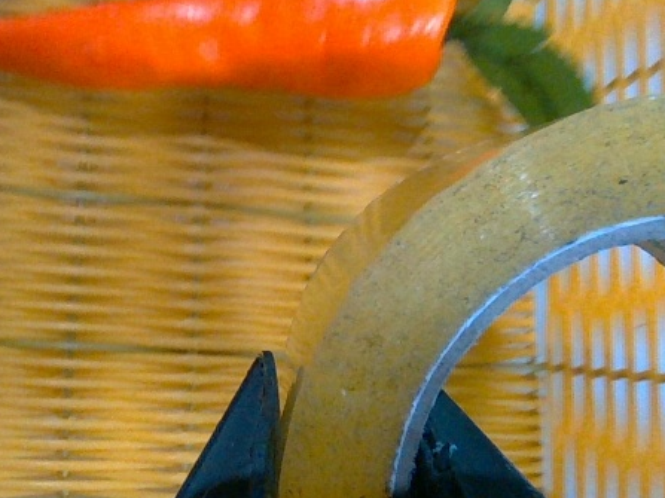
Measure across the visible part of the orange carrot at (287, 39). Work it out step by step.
Actual size ≈ 11.9 cm
Edges: (35, 78), (453, 14)
Size in pixels = sqrt((453 - 35)^2 + (78 - 14)^2) = 423 px
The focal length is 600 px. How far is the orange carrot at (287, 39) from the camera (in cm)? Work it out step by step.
Distance = focal length * actual size / size in pixels = 600 * 11.9 / 423 = 16.9 cm
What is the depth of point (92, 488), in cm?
16.9
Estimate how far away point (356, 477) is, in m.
0.075
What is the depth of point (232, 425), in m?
0.079
